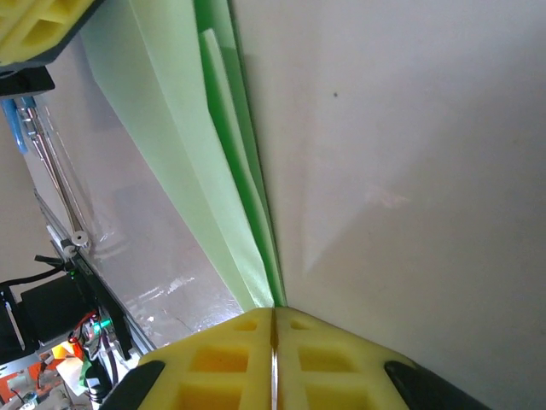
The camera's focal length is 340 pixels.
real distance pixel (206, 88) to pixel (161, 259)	4in
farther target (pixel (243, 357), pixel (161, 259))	pixel (161, 259)
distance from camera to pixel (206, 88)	3in
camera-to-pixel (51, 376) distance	43in
